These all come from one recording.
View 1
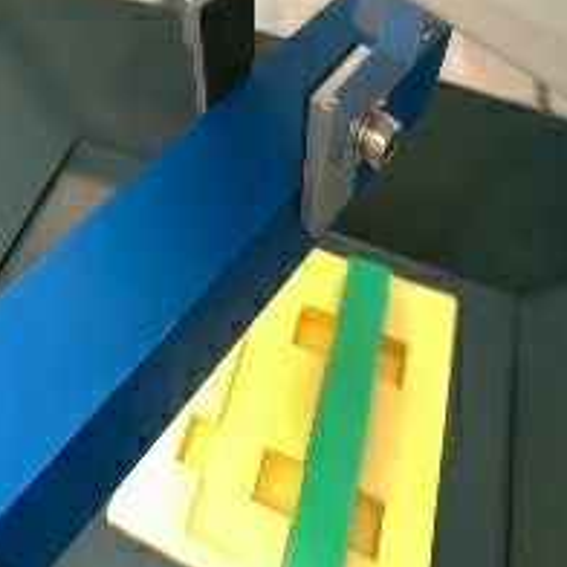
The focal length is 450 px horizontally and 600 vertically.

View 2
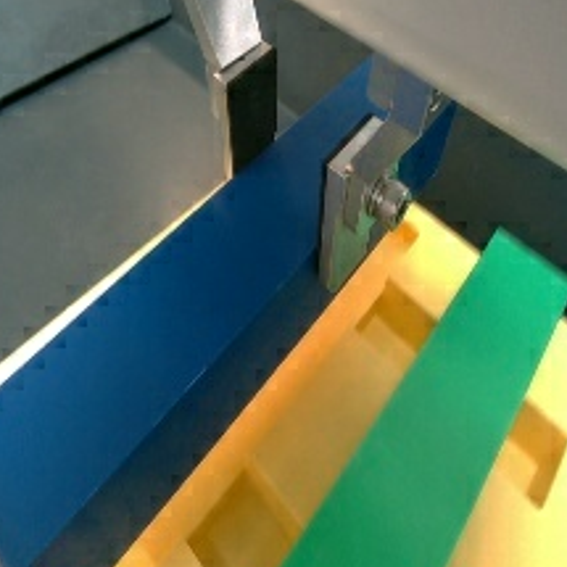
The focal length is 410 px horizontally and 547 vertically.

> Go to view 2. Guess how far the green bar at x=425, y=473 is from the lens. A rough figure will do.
14 cm
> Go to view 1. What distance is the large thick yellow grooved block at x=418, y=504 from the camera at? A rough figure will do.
35 cm
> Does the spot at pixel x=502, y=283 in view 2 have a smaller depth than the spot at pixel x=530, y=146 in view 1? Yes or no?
Yes
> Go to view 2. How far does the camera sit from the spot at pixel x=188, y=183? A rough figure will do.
32 cm
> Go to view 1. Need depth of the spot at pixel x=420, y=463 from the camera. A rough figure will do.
36 cm
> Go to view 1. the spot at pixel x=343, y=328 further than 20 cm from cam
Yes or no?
Yes
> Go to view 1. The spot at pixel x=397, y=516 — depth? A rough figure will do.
34 cm
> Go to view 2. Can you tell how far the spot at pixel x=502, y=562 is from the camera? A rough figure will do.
15 cm
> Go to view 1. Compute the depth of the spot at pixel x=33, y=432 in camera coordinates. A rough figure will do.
11 cm
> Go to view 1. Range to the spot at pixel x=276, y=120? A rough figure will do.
16 cm
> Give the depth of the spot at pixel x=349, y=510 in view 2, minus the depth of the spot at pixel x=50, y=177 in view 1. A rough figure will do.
-39 cm
